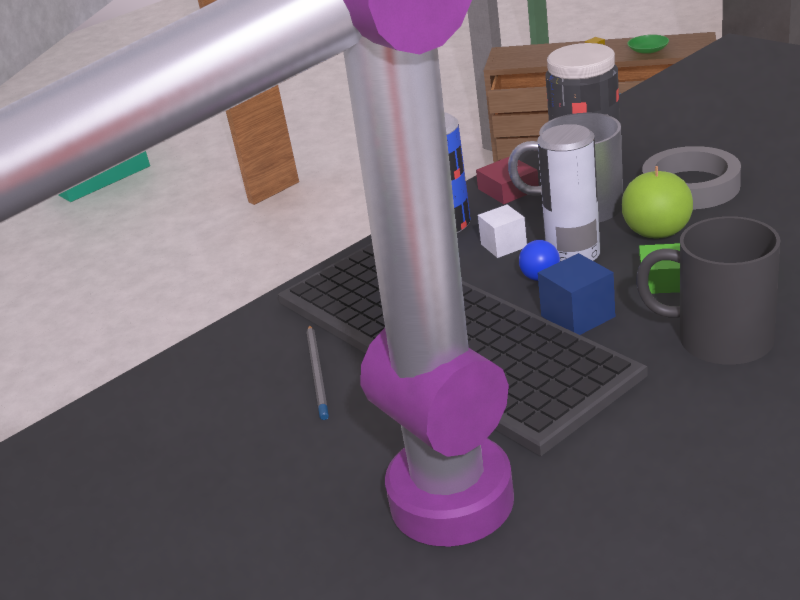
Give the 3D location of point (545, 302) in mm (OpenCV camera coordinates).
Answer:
(133, 2, 955)

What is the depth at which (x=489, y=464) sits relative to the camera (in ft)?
2.493

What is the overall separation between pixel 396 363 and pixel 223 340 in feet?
1.197

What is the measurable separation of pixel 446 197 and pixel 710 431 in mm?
320

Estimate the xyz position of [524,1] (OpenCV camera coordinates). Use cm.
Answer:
(56.2, -134.7, 471.2)

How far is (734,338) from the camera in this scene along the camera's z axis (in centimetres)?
85.7

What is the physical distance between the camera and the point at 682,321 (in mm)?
889

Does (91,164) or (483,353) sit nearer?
(91,164)

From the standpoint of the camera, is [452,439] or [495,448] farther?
[495,448]

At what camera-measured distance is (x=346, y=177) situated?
3436mm

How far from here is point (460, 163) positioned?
3.575 feet

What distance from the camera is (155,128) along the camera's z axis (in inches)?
22.04

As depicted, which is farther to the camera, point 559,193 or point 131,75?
point 559,193

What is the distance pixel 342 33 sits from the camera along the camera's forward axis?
0.560 m

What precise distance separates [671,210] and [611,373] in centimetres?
23.5

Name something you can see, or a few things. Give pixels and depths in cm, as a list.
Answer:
- cube (577, 294): 91.4 cm
- block (502, 231): 105.8 cm

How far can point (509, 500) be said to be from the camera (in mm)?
754

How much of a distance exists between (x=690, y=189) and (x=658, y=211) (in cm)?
8.8
